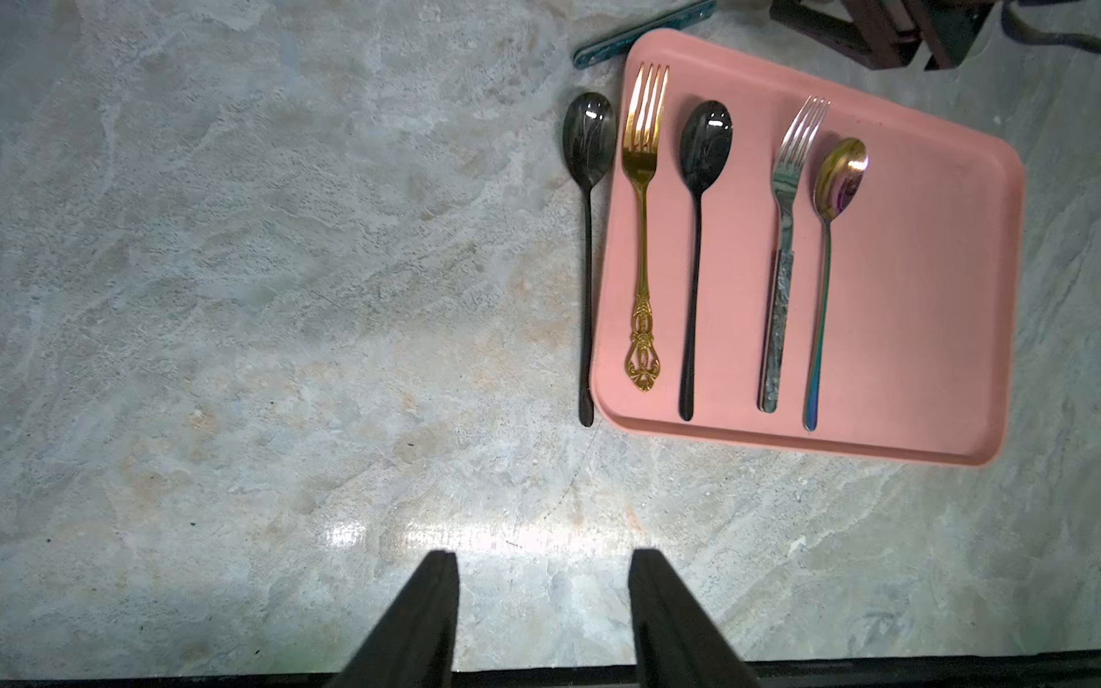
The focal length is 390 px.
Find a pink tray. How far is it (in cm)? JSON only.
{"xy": [924, 267], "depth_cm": 33.3}
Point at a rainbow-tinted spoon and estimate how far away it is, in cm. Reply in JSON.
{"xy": [826, 267], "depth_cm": 31.1}
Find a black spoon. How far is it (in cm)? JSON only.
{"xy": [694, 256], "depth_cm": 29.0}
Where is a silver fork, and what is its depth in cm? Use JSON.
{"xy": [784, 239], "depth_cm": 30.1}
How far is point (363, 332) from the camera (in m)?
0.246
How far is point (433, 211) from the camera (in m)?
0.256
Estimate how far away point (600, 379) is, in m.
0.274
